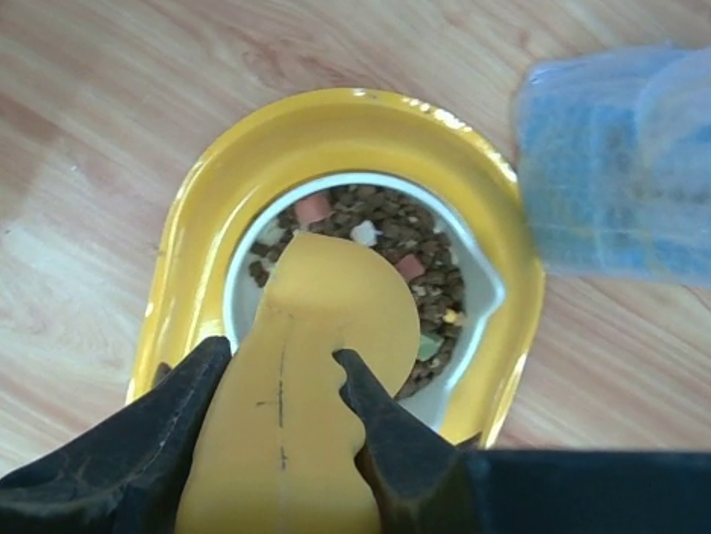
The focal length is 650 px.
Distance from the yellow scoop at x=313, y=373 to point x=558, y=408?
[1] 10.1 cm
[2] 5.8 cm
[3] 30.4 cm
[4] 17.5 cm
[3]
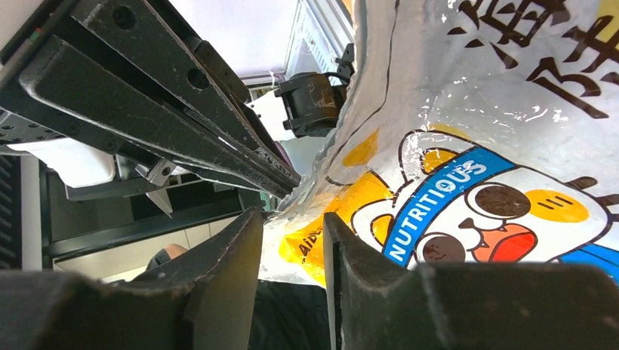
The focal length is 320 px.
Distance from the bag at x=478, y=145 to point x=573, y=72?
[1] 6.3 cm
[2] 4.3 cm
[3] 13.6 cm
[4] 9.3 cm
[2]
